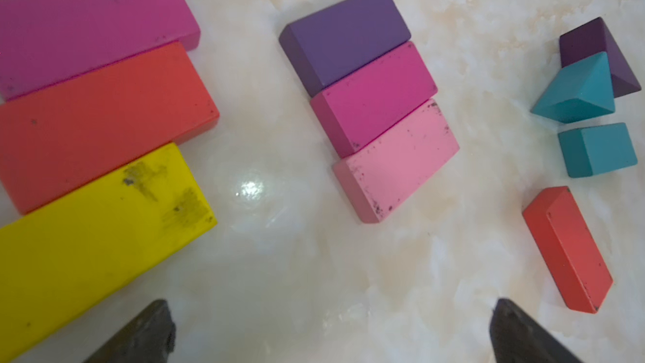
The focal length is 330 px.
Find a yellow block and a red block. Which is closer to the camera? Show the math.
Yellow block: pixel (47, 266), depth ≈ 8.8 cm
Red block: pixel (553, 218), depth ≈ 18.1 cm
Compare the depths: 8.8 < 18.1
Answer: yellow block
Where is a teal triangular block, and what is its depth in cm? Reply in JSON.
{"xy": [576, 98], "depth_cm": 19.2}
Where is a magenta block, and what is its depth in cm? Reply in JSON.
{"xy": [47, 35], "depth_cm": 10.0}
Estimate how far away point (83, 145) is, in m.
0.098
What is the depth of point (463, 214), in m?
0.174
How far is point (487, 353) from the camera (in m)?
0.162
